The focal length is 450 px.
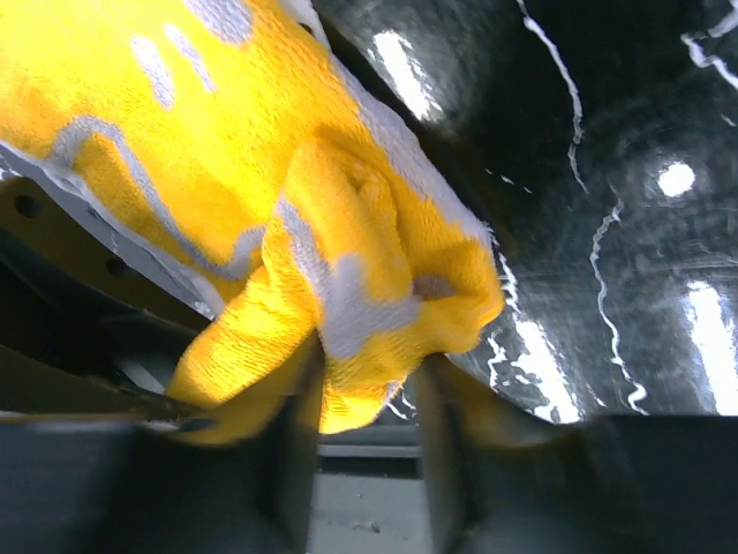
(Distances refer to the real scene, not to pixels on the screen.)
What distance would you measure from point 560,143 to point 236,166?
0.307 feet

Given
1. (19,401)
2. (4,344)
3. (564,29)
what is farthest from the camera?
(4,344)

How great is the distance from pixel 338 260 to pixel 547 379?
0.095m

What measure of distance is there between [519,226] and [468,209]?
0.61 inches

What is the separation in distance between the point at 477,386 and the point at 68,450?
0.078 m

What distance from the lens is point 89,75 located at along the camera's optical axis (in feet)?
0.453

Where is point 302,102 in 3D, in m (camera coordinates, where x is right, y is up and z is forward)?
(-0.019, 0.047, 0.119)

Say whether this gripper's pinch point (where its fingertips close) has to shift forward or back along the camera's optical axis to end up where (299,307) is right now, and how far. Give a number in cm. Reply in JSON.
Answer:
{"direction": "back", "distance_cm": 2.2}

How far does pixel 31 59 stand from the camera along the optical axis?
5.50 inches

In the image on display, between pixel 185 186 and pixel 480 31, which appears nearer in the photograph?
pixel 480 31

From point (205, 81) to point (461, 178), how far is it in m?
0.077

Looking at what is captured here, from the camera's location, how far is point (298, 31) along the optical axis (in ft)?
0.374

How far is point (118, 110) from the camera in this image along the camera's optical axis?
0.469 feet

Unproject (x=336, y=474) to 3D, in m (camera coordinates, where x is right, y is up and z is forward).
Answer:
(-0.023, -0.119, 0.277)

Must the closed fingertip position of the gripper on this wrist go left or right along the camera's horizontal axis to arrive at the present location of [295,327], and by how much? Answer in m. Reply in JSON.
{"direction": "left", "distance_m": 0.021}

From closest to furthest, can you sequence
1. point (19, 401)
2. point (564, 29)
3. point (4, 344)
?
point (564, 29)
point (19, 401)
point (4, 344)

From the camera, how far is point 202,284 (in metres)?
0.179

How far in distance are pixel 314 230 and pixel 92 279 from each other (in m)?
0.084

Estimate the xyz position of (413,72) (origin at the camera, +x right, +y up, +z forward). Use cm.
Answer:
(1.0, 5.3, 11.5)

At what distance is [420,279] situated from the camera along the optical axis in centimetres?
12.9

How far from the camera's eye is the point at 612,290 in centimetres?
13.2

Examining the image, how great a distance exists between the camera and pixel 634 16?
0.301 ft

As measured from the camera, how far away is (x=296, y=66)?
0.115 meters

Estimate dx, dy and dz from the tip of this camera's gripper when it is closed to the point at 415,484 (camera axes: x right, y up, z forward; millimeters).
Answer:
(25, -91, 98)

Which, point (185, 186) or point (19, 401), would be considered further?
point (185, 186)

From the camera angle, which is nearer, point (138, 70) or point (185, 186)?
point (138, 70)

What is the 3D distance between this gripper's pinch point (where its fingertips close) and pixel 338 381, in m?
0.027
